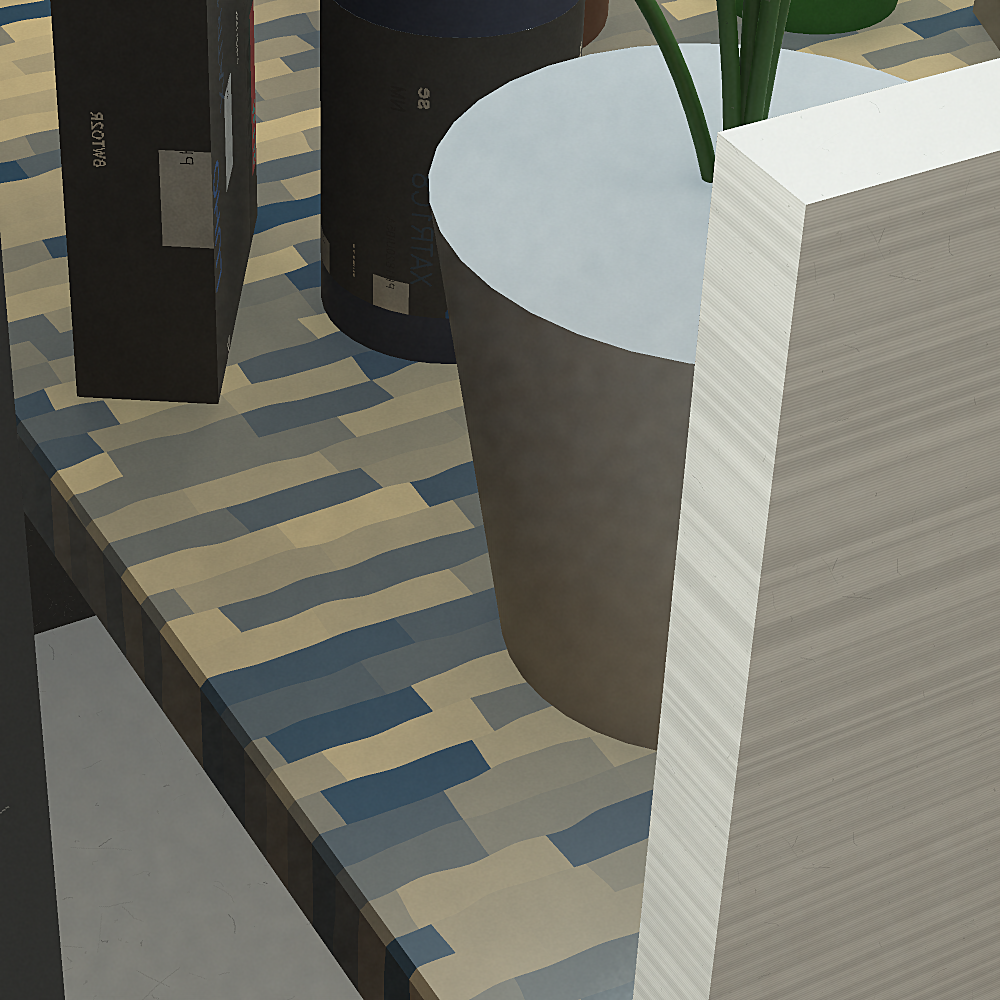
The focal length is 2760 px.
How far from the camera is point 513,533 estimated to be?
615mm

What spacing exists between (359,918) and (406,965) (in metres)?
0.020

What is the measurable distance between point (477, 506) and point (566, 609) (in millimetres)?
95

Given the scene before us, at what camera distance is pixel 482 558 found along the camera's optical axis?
2.258 ft

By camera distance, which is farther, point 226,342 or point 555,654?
point 226,342

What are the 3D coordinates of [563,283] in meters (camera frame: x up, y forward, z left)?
(0.044, 0.566, -0.013)

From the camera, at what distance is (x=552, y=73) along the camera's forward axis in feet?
2.087

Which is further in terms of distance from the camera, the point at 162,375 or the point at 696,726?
the point at 162,375

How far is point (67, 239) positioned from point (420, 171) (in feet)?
0.305

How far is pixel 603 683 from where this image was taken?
625mm

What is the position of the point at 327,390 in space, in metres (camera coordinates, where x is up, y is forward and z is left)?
(0.030, 0.743, 0.046)

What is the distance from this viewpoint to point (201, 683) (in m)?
0.649

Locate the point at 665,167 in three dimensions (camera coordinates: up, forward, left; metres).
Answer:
(0.073, 0.604, -0.036)

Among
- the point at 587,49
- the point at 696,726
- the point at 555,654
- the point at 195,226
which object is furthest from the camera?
the point at 587,49

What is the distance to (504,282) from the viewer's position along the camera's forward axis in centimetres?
56.5

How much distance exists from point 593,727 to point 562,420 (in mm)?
96

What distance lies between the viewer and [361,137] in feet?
2.368

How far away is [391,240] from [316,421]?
52 millimetres

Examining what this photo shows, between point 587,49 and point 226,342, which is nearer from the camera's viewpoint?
point 226,342

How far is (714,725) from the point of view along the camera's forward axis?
40.4 centimetres

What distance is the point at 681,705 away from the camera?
1.349 ft

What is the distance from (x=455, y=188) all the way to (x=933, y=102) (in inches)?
9.39

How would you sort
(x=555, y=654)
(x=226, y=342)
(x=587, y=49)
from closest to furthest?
(x=555, y=654) → (x=226, y=342) → (x=587, y=49)
